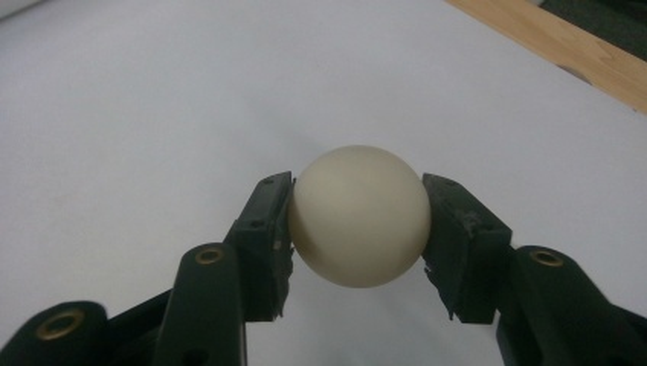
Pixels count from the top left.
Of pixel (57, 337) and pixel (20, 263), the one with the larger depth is pixel (20, 263).
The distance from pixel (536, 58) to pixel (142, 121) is 33 centimetres.
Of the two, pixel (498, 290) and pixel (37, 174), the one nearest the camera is pixel (498, 290).
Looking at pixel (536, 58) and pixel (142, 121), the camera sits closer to pixel (142, 121).
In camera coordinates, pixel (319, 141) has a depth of 23 centimetres.
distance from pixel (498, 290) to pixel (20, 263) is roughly 24 centimetres
